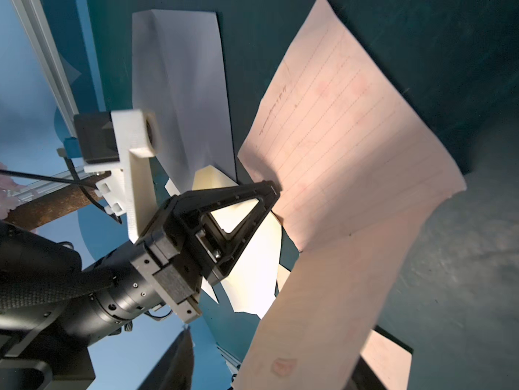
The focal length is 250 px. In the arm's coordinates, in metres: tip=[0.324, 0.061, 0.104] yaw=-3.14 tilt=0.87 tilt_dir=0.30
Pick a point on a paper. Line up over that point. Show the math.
Paper: at (363, 170)
Where the gripper would land: (380, 225)
Gap right in the picture ~ -0.019 m
Gap up in the picture ~ 0.026 m
Picture right, in the arm's axes = (cos(yaw), sin(yaw)) = (cos(-3.14), sin(-3.14)) = (-1.000, -0.002)
Picture up, in the arm's axes = (-sin(yaw), cos(yaw)) = (0.002, -1.000)
Move = gap right * picture right + gap up * picture up = -0.019 * (-1.000, -0.002) + 0.026 * (0.002, -1.000) = (0.019, -0.026) m
Goal = tip + move = (0.324, 0.061) + (0.019, -0.026) = (0.343, 0.035) m
Length of the move = sqrt(0.019**2 + (-0.026)**2) = 0.032 m
Already lined up (within 0.02 m)? 0.032 >= 0.02, so no
